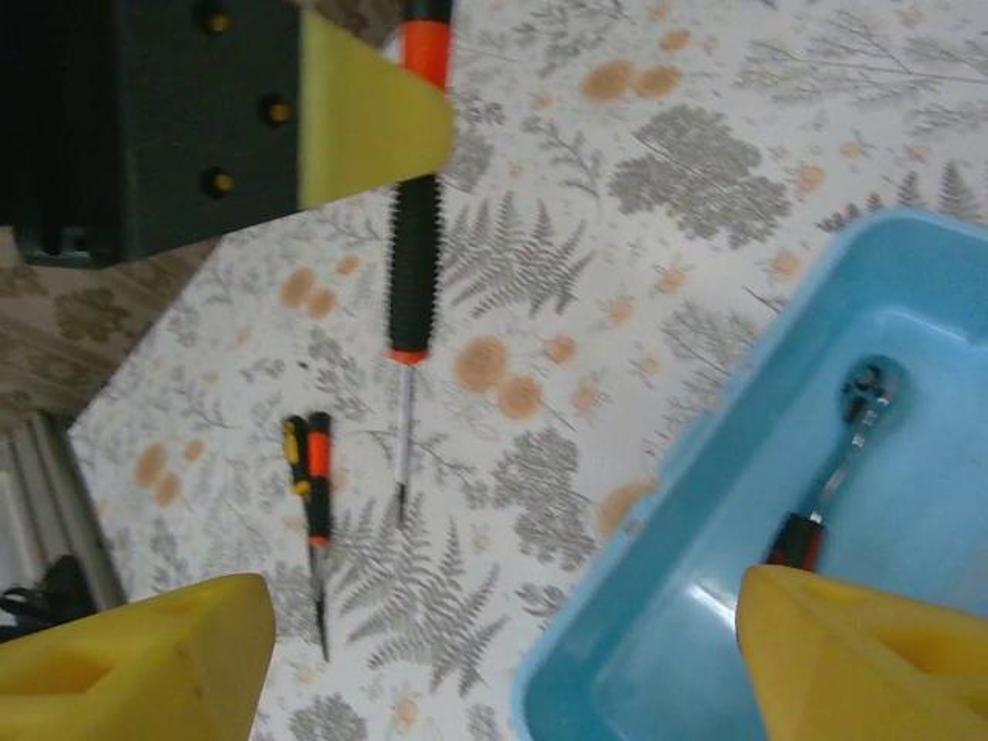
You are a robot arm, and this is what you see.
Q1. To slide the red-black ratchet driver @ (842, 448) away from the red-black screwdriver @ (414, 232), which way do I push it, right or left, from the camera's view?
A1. right

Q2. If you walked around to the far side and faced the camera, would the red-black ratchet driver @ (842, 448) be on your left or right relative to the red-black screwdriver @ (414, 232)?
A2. left

